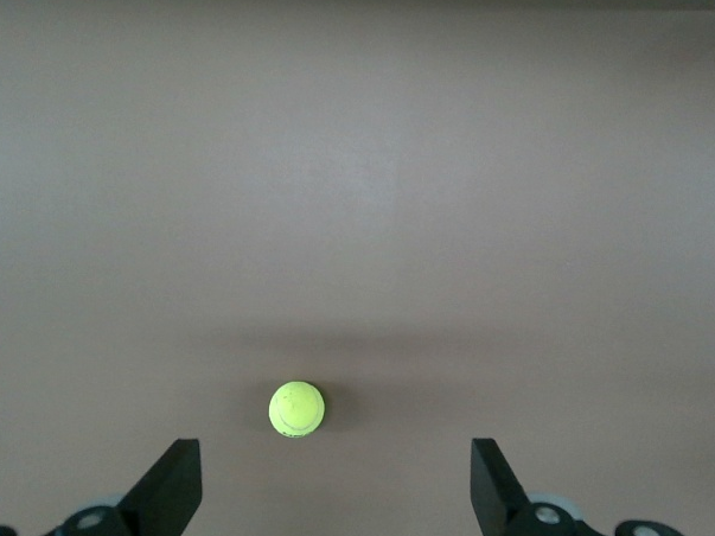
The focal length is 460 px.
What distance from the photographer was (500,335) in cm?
57.9

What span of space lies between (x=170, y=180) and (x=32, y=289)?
0.737 ft

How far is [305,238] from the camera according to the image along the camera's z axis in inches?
22.62

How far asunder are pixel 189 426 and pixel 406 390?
28.3 centimetres

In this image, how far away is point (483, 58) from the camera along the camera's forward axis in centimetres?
55.7

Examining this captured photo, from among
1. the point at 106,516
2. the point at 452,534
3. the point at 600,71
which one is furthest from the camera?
the point at 452,534

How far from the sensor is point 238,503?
59.7 cm

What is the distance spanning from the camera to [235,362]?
1.921 feet

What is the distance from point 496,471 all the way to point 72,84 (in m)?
0.649

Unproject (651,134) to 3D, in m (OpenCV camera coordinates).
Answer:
(0.365, -0.166, 0.560)

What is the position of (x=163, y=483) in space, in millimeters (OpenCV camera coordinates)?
(-52, 58, 123)

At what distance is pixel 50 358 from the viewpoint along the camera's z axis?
0.588 metres

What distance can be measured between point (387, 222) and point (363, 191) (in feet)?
0.157

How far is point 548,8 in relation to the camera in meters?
0.552

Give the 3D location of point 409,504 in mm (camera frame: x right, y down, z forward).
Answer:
(68, 310, 594)

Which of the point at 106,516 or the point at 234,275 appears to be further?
the point at 234,275

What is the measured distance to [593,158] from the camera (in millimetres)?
563

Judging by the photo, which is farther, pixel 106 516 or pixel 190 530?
pixel 190 530

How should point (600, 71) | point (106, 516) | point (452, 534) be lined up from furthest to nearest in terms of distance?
point (452, 534) → point (600, 71) → point (106, 516)

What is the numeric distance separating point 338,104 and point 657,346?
0.507m

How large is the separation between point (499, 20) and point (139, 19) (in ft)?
1.431

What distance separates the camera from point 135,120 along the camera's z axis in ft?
1.862

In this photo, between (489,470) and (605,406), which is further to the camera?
(605,406)
